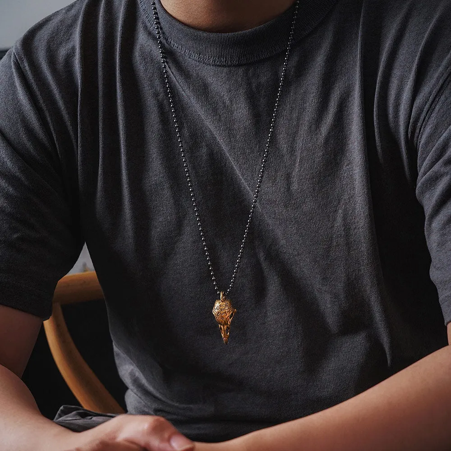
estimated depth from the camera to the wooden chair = 1231 mm
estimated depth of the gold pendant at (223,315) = 994 mm
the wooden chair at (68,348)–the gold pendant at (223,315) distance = 325 mm
